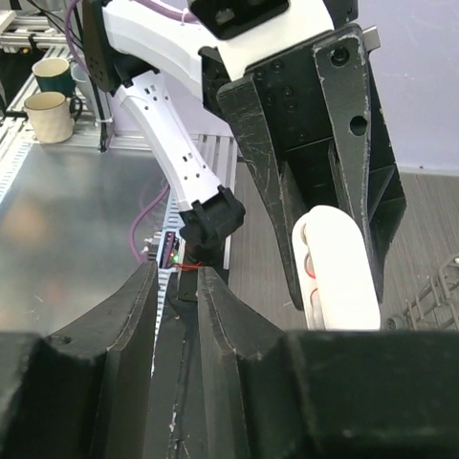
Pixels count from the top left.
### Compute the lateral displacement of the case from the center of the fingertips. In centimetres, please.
right 6.4

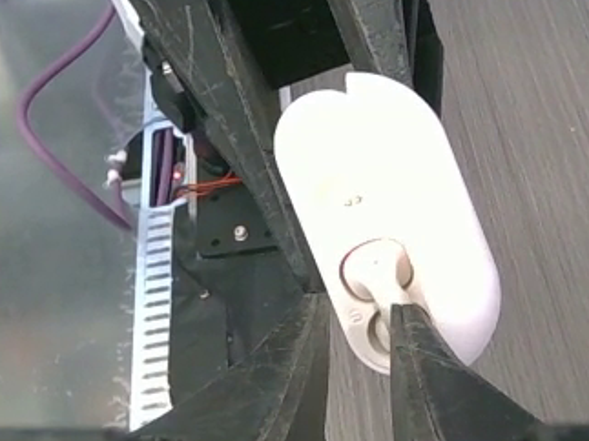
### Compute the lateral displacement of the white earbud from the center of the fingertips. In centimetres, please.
right 0.4

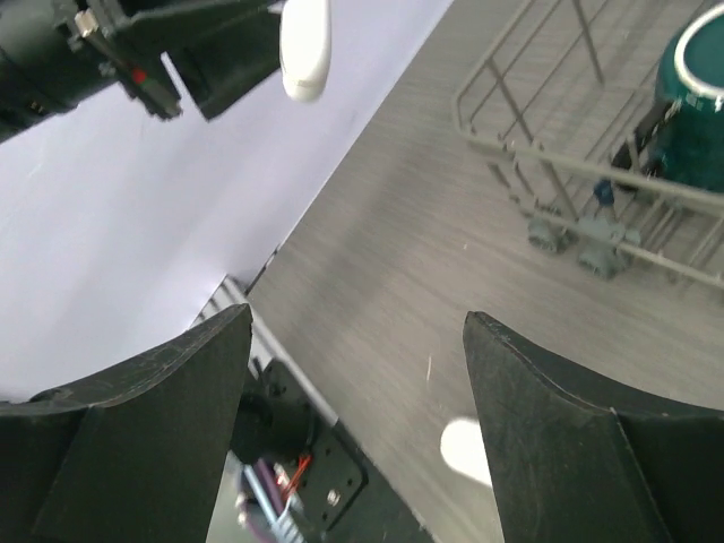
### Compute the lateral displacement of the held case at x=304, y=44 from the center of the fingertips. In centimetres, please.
left 2.4

